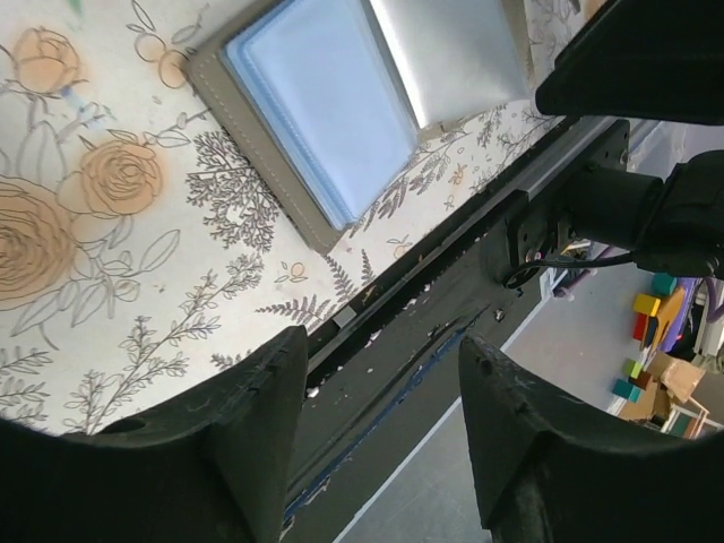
Query: I wonder if point (594, 327) is further away from the camera than point (169, 40).
Options: Yes | No
Result: Yes
Query: How far is point (484, 141) to point (681, 28)?
Options: 73mm | 36mm | 149mm | 305mm
Result: 149mm
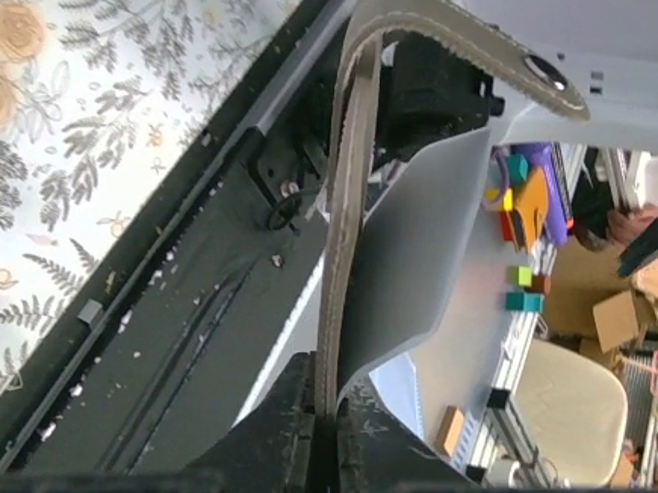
Query: I wonder if point (279, 416) is further away from the camera than point (651, 350).
Options: Yes | No
Result: No
Query: How far is point (583, 327) to point (279, 416)?
Options: 3521mm | 6212mm
Result: 3521mm
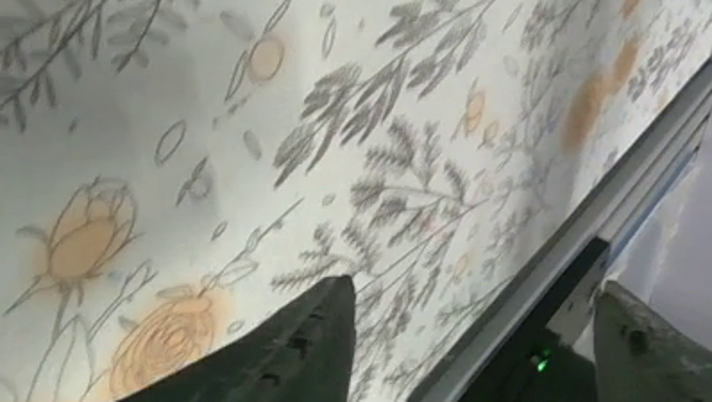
Query: I wonder if point (686, 158) is further away from the camera than point (628, 345).
Options: Yes | No
Result: Yes
Query: How far is point (686, 158) to point (628, 345)?
Options: 806mm | 491mm
Result: 491mm
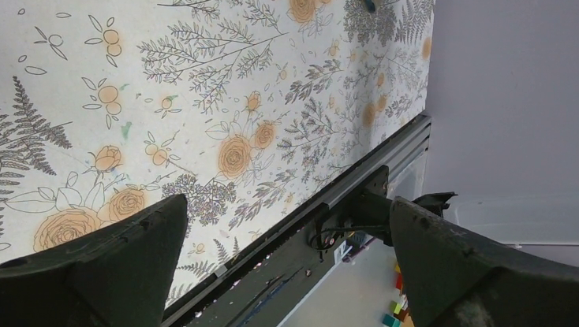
Query: I wonder if point (447, 208) is further away from the camera than point (371, 213).
Options: Yes | No
Result: No
Query: How far is point (447, 208) to point (118, 193)?
Options: 593mm | 371mm
Result: 371mm
